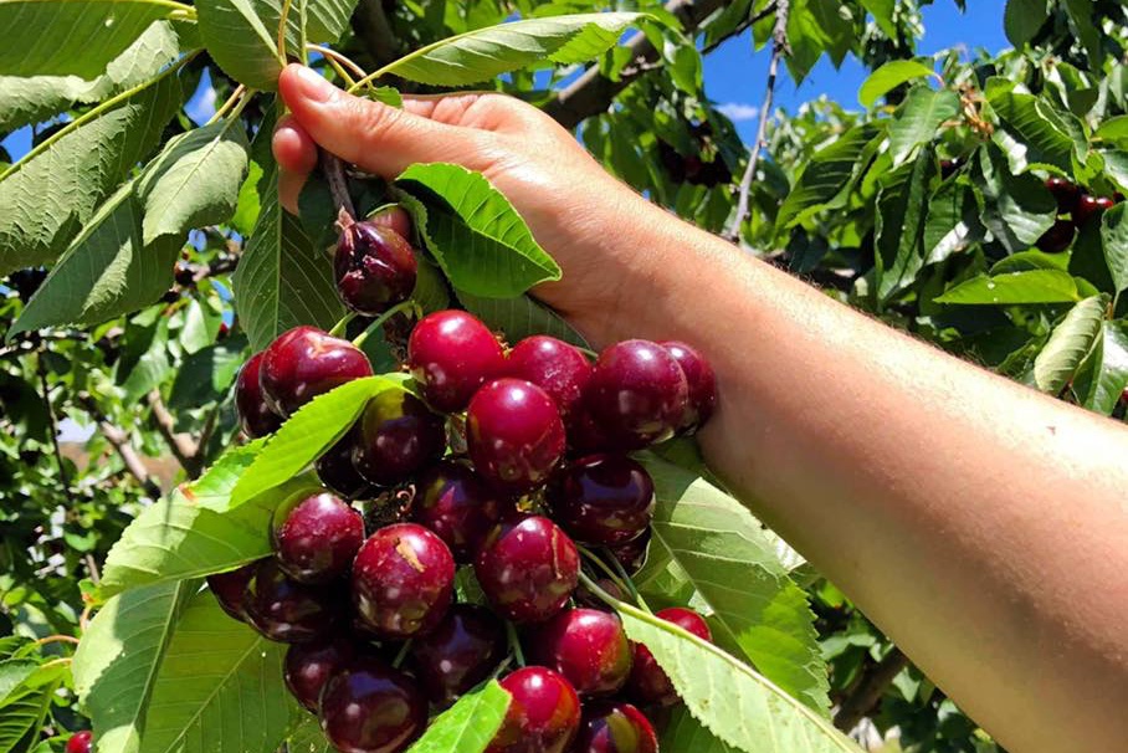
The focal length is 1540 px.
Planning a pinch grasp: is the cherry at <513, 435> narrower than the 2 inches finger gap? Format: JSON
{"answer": true}
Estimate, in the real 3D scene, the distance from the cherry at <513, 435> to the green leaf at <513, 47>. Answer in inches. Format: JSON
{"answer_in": 6.2}
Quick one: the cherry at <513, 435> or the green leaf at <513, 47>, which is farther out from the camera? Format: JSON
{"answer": "green leaf"}
